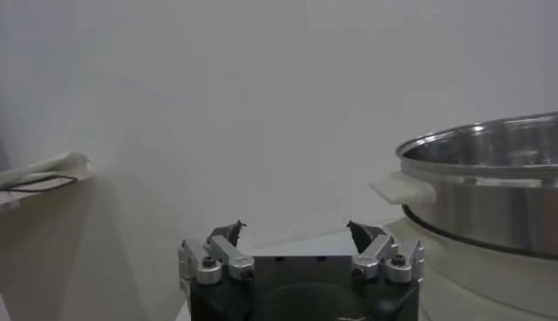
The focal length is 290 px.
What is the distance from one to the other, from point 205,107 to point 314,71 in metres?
0.25

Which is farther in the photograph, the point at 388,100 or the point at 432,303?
the point at 388,100

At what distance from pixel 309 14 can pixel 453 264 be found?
1.740 feet

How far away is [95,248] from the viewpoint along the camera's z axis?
0.71 meters

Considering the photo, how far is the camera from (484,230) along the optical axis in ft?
0.81

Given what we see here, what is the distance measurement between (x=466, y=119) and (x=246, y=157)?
19.77 inches

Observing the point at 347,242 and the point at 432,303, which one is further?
the point at 347,242

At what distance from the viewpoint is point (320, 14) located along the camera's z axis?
1.967 ft

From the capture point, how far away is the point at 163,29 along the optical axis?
61.1cm

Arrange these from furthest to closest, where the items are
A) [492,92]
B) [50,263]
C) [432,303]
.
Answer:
[50,263] → [492,92] → [432,303]

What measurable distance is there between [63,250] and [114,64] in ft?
1.59

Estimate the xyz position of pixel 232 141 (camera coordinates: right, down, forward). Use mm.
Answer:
(-109, -45, 654)

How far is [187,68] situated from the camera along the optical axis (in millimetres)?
624

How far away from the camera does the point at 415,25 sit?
1.969 feet

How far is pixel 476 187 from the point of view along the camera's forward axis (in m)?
0.24

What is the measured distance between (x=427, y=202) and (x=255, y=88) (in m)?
0.45

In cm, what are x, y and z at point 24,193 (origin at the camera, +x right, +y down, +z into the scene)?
(-43.9, 5.4, 48.8)

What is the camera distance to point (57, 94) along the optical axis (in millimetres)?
641

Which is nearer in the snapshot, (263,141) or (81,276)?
(263,141)

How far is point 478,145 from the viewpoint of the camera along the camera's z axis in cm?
42.4

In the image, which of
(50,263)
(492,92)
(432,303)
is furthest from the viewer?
(50,263)

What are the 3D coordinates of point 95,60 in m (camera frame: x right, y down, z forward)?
(-0.407, -0.222, 0.625)

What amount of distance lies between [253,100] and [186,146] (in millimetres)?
187
